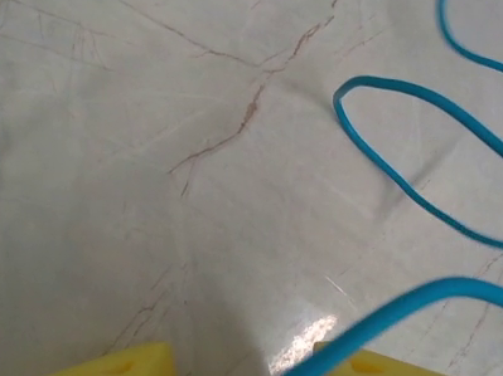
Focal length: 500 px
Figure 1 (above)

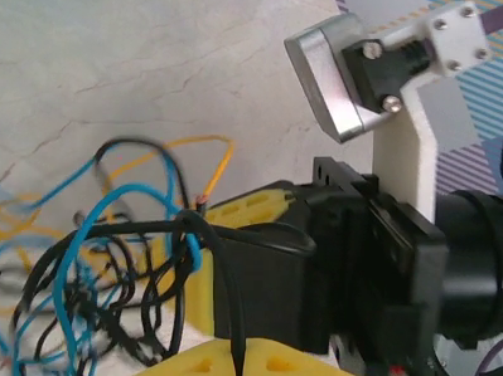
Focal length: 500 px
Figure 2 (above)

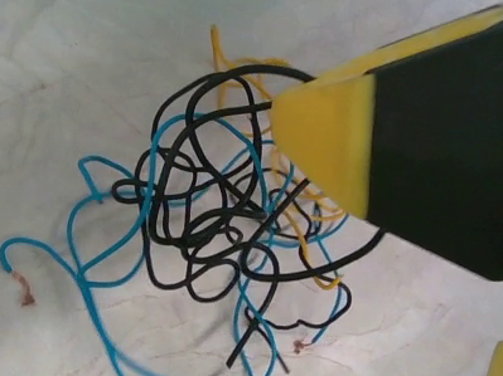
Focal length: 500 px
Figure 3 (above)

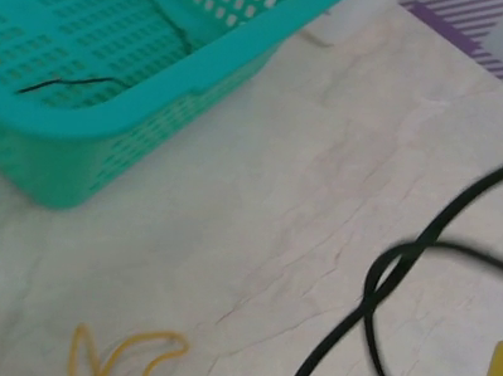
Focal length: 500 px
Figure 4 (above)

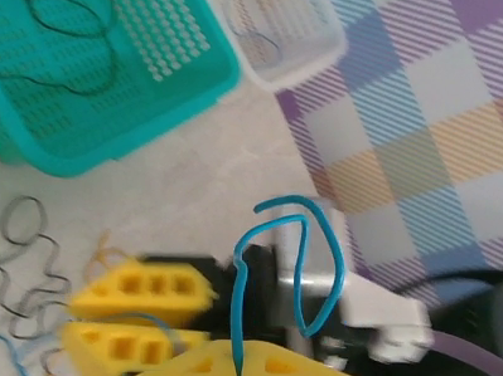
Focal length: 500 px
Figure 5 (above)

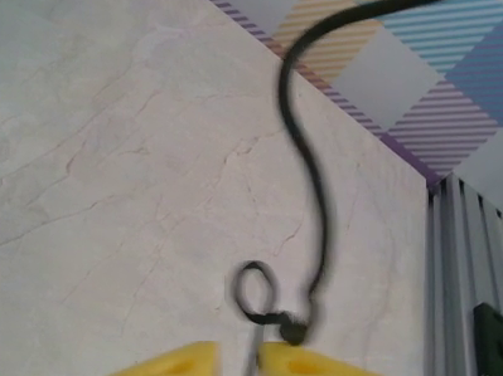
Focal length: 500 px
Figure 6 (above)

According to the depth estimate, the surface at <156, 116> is 0.32 meters from the camera.
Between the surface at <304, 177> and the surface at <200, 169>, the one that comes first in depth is the surface at <200, 169>.
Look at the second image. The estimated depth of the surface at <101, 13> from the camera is 0.27 meters.
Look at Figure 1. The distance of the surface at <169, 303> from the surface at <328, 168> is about 0.05 meters.
